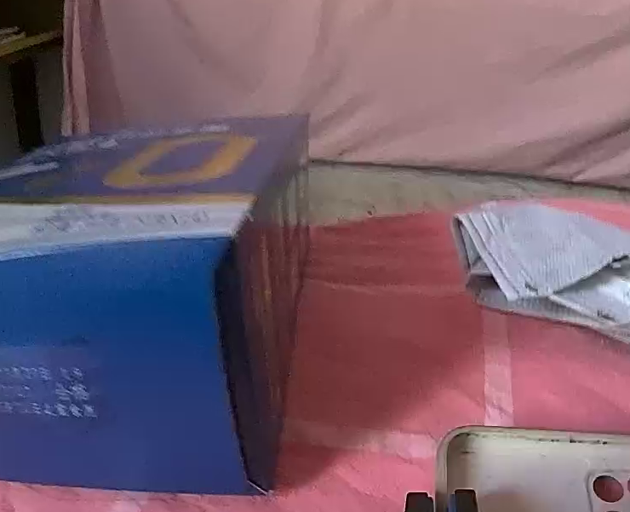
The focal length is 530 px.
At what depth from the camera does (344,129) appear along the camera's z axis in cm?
112.5

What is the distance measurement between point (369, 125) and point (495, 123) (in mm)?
264

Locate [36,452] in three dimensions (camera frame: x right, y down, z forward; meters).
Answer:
(-0.082, 0.049, 0.126)

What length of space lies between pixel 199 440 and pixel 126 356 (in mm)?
28

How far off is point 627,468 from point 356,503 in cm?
8.0

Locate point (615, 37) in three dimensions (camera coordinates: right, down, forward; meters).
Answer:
(0.568, -0.488, 0.882)

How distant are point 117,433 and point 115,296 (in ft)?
0.127

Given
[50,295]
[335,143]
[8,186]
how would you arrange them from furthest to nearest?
1. [335,143]
2. [8,186]
3. [50,295]

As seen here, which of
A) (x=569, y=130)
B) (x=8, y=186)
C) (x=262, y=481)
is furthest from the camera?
(x=569, y=130)

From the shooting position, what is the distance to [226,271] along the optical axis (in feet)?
0.348

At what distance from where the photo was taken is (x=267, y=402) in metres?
0.139

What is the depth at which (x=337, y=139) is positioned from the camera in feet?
3.733

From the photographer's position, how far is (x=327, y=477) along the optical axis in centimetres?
13.5

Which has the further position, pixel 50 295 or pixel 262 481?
pixel 262 481

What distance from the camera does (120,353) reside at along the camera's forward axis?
0.112m

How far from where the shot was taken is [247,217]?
4.54 inches

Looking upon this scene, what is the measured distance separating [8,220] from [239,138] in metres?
0.093

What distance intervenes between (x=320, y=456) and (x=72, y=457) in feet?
0.237

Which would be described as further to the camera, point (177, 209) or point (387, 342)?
point (387, 342)

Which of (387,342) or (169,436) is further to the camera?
(387,342)

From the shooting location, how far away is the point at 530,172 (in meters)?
1.072

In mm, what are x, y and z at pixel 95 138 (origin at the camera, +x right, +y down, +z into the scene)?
(-102, -57, 222)

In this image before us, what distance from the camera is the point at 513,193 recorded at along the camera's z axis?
1148 millimetres
